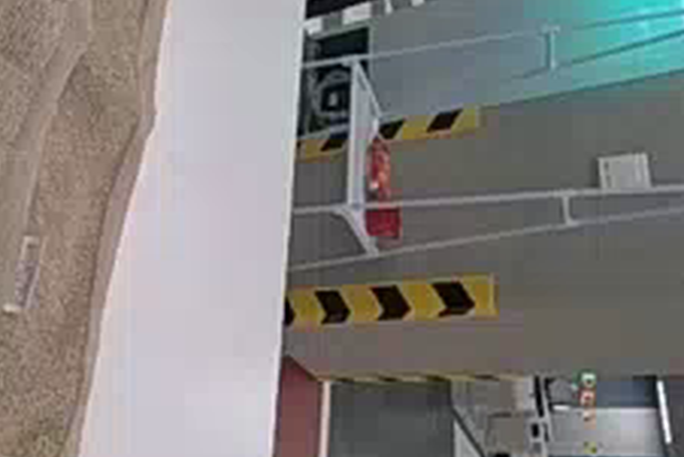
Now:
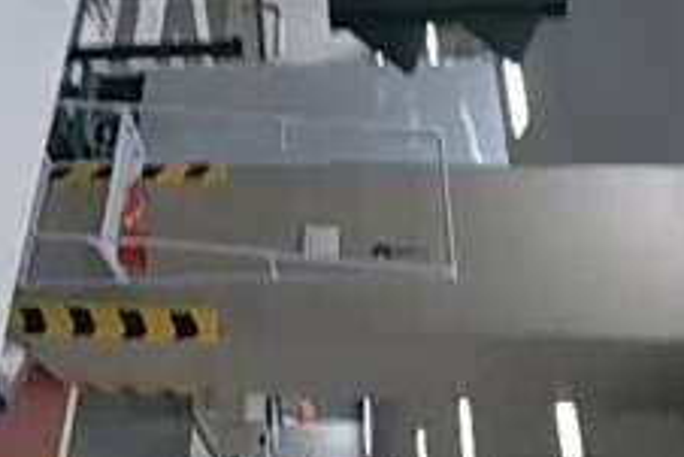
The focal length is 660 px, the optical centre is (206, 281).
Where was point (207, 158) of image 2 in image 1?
[456, 105]
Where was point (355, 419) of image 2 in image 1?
[647, 406]
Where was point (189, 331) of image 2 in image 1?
[461, 304]
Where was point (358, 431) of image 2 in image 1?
[653, 420]
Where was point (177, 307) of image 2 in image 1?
[441, 279]
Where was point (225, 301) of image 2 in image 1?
[502, 264]
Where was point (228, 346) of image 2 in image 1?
[509, 318]
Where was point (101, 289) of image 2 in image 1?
[349, 267]
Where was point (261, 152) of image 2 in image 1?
[524, 83]
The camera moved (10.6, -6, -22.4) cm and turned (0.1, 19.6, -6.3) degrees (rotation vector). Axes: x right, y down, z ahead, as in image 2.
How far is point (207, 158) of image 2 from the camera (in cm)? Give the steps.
Same point in image 1: (456, 105)
Lens distortion: small
With the camera's turn undone = (456, 105) rotated by (-0.1, -19.6, 6.3) degrees = (236, 133)
Shift in x = 236 - 207 = 29 px
Pixels from centre = 236 - 206 = 30 px
Depth = (focal length × move right - pixels from centre × move ahead) / shift = (660 × 10.6 - 30 × (-22.4)) / 29 = (6996 - (-672)) / 29 = 7668 / 29 = 264.4 cm
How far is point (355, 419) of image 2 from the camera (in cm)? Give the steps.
Same point in image 1: (647, 406)
Lens distortion: small
With the camera's turn undone = (647, 406) rotated by (-0.1, -19.6, 6.3) degrees = (360, 419)
Shift in x = 360 - 355 = 5 px, too small to triangulate
Depth by eye ≈ 1324.0 cm
